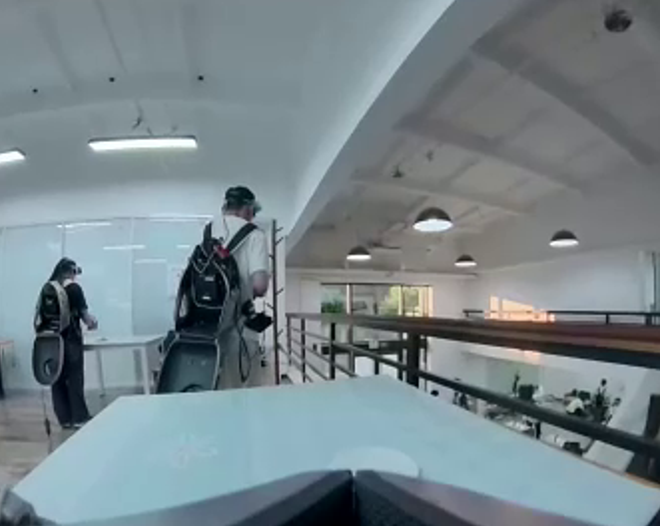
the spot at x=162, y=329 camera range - 3.835 meters
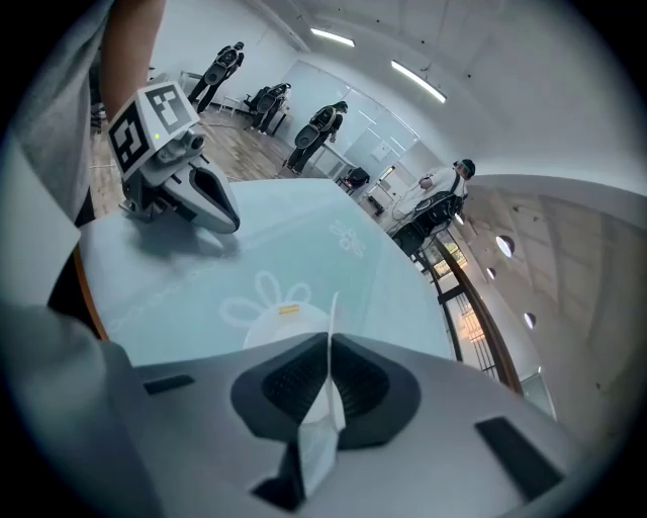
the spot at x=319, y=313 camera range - 0.236 meters
